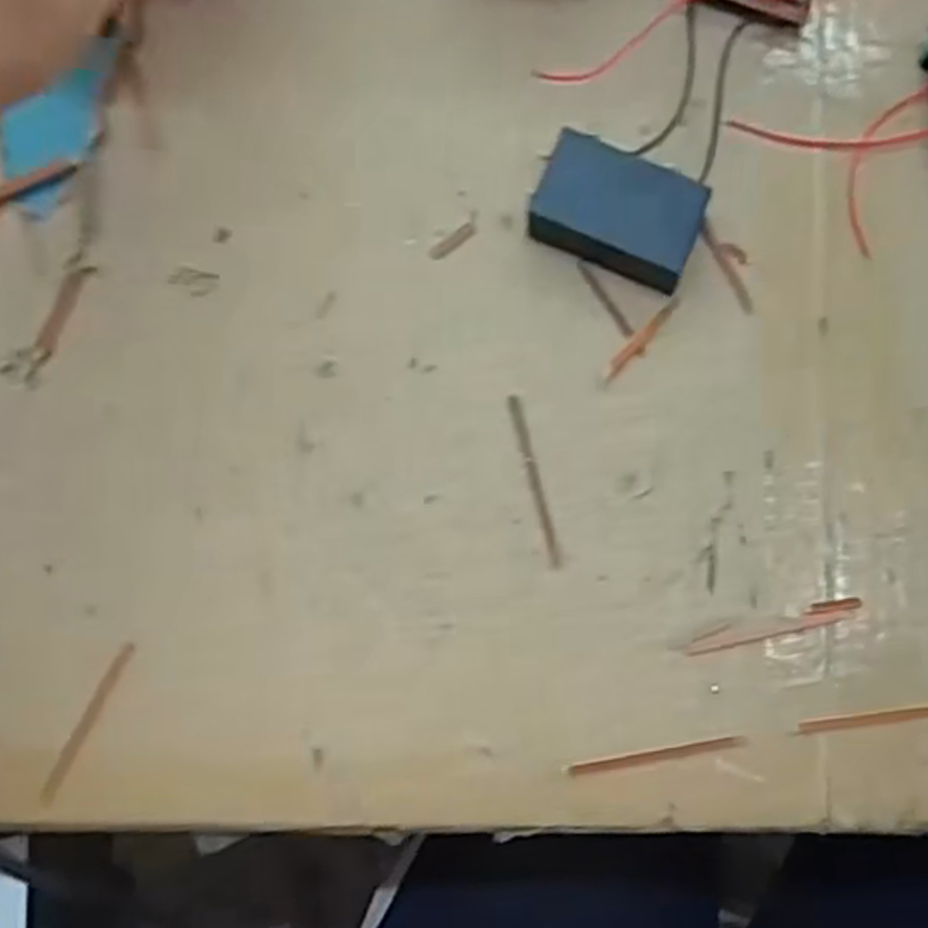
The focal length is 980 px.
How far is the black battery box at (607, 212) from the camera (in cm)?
29.4
